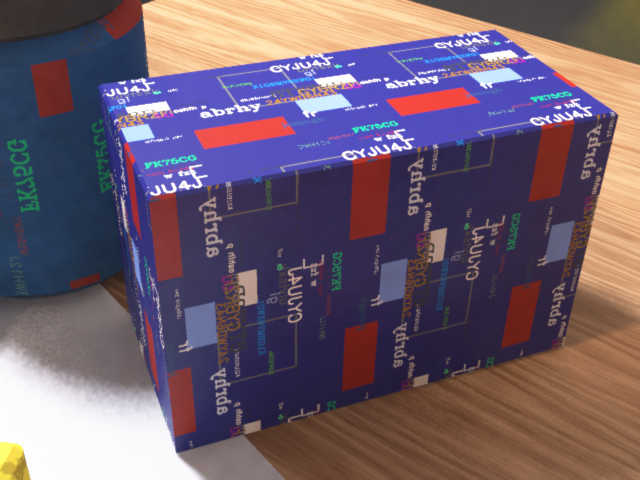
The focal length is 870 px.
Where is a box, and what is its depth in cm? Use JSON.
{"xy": [348, 223], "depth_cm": 21.2}
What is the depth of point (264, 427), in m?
0.241
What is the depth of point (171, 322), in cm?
20.8
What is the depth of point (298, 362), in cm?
23.2
